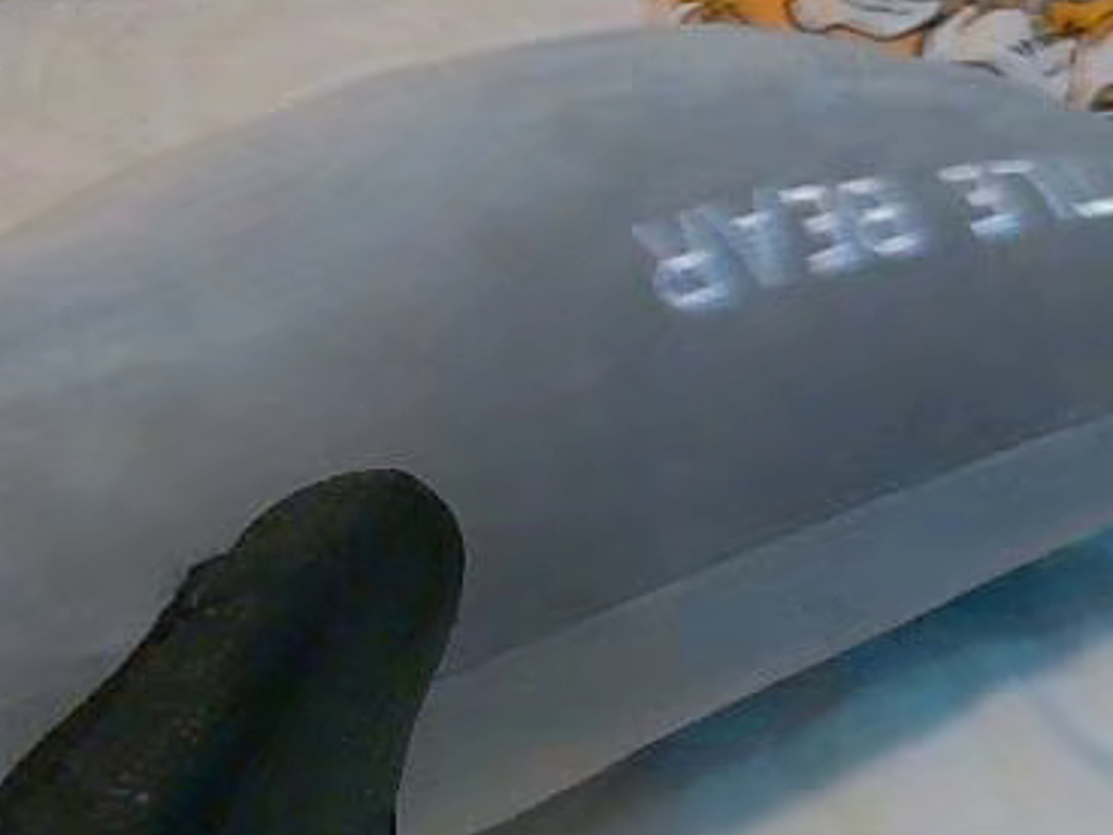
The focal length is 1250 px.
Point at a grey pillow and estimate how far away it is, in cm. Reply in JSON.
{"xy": [666, 358], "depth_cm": 24.3}
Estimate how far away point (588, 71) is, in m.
0.30
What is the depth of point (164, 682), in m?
0.07
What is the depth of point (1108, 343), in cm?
28.0
